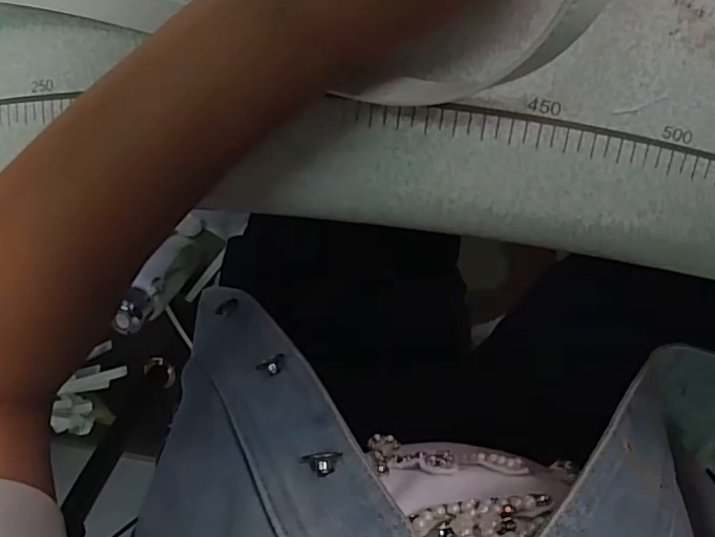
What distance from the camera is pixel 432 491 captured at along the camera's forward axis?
0.851 feet

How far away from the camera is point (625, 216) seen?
228mm

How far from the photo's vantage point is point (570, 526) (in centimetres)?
19.1

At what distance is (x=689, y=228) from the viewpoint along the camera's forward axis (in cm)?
22.4

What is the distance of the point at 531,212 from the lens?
9.26 inches

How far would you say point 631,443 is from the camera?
0.237 m

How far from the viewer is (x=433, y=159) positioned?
23.3 centimetres

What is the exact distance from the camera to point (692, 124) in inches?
8.19

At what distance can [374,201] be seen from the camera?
0.244 m
